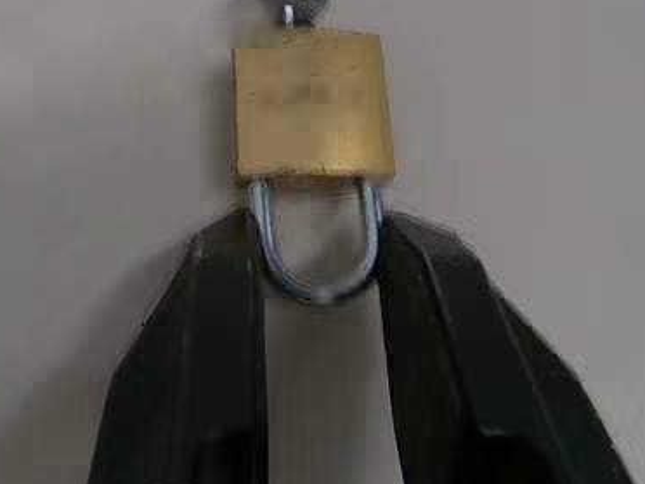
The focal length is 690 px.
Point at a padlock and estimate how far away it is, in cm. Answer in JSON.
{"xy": [311, 84], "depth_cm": 10.0}
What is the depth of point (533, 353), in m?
0.069
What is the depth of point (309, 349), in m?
0.104
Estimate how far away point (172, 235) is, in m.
0.103
